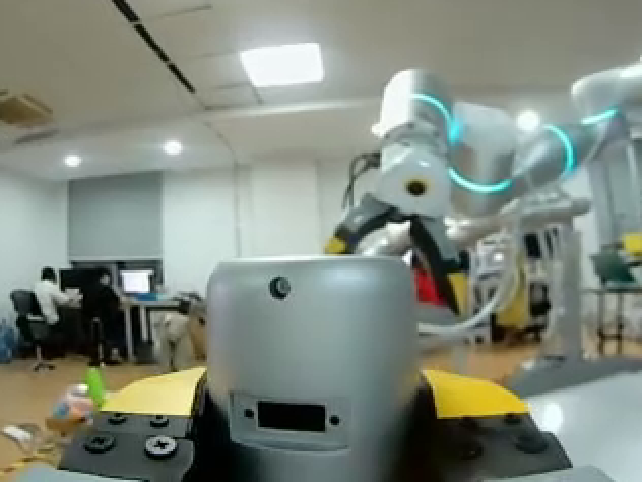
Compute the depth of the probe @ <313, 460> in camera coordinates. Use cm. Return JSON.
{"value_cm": 8.0}
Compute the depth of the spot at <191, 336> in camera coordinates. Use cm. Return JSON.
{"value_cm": 346.8}
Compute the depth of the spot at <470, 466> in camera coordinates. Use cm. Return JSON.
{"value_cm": 6.6}
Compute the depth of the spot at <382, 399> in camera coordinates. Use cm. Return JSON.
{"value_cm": 8.3}
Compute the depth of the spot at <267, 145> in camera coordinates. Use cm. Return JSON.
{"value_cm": 488.1}
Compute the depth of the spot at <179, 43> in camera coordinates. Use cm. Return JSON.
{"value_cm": 274.2}
